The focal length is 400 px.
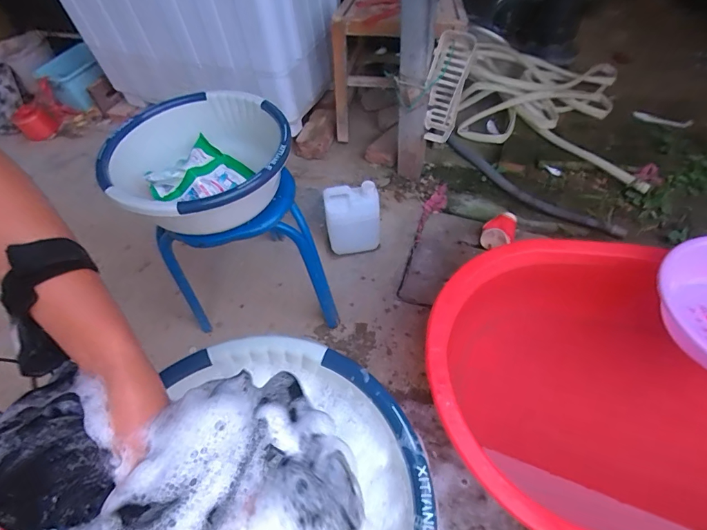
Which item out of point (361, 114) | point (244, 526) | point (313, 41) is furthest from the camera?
point (361, 114)

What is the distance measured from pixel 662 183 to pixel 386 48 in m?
1.14

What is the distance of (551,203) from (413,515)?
1178mm

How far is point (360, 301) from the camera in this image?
1.15 meters

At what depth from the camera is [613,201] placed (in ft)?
4.18

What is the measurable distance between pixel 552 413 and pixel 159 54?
5.571 ft

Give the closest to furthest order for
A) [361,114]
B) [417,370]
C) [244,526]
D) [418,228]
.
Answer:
[244,526] < [417,370] < [418,228] < [361,114]

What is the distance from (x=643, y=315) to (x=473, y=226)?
1.691 feet

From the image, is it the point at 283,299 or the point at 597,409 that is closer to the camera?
the point at 597,409

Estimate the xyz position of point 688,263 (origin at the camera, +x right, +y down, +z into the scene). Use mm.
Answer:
(726, -2, 863)

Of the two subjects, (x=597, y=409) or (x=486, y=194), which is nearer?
(x=597, y=409)

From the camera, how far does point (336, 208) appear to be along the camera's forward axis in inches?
43.46

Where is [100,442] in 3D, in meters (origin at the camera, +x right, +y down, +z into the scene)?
(-0.171, 0.120, 0.269)

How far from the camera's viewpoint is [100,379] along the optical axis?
28.9cm

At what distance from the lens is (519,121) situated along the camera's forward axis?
1448 millimetres

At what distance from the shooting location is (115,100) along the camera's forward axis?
5.757 ft

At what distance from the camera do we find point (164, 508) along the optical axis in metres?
0.24

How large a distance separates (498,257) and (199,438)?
801mm

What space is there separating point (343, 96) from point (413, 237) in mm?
565

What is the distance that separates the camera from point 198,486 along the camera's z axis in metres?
0.25

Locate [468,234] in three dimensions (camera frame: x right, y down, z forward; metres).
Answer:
(0.367, -0.096, 1.268)

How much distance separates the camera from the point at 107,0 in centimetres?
135.4

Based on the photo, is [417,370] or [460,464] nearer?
[460,464]
